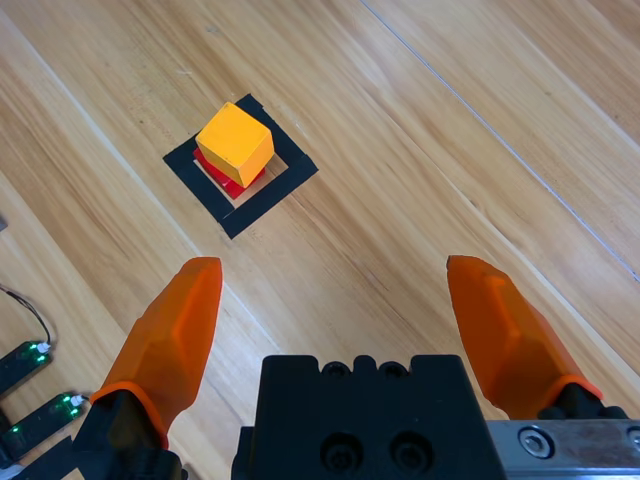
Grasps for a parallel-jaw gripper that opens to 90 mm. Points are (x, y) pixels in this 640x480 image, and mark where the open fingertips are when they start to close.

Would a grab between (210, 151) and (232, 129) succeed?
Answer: No

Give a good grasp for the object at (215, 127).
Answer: [[210, 182], [273, 130]]

